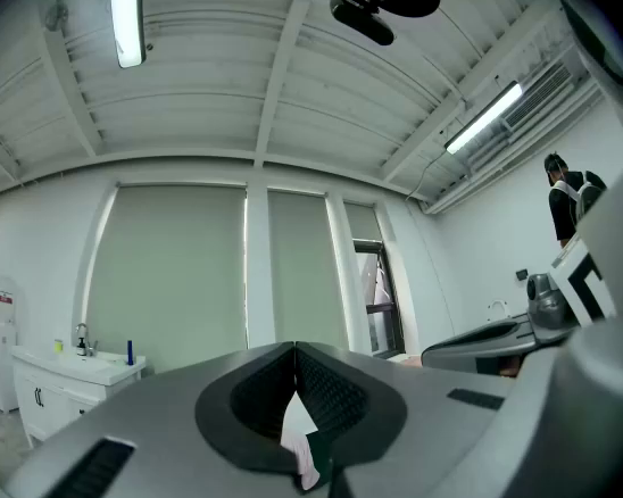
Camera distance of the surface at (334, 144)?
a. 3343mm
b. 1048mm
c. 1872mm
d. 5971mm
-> c. 1872mm
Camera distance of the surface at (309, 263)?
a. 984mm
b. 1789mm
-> b. 1789mm
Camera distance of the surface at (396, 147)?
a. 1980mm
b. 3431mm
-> a. 1980mm
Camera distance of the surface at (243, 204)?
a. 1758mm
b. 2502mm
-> a. 1758mm
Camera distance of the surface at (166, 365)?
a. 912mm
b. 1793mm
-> a. 912mm
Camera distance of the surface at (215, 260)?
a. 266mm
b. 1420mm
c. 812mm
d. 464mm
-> b. 1420mm
